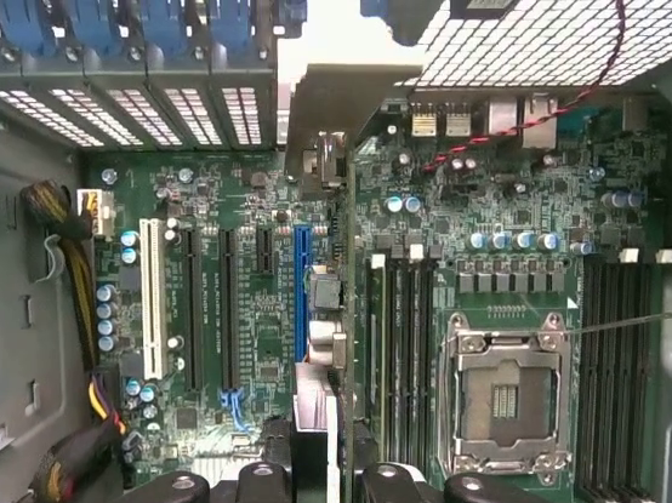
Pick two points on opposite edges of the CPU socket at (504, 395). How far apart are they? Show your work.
Actual span ≈ 8.4 cm
Edges: (504, 330), (504, 473)
Apparent span = 473 - 330 = 143 px
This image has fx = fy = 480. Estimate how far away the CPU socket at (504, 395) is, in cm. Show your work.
Depth = focal length * actual span / apparent span = 480 * 8.4 / 143 = 28.2 cm
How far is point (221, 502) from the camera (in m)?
0.103
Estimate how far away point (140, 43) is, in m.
0.150
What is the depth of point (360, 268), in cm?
26.7
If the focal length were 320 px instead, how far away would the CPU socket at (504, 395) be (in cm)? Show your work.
Depth = focal length * actual span / apparent span = 320 * 8.4 / 143 = 18.8 cm
